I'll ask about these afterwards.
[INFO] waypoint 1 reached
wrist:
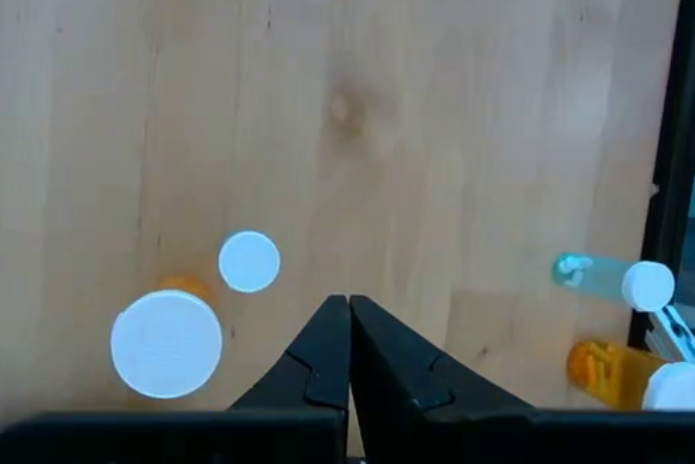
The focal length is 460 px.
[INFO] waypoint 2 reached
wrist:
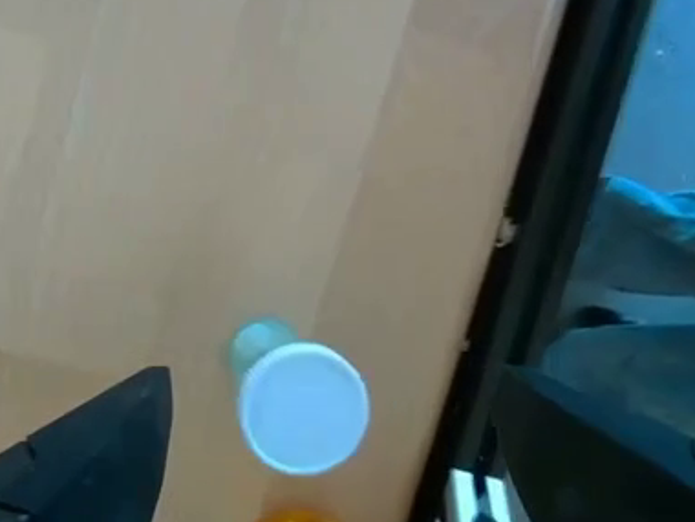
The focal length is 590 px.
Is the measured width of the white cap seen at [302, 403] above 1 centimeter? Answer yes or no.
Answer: Yes
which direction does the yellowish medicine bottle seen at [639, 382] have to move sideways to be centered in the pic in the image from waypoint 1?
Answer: Left
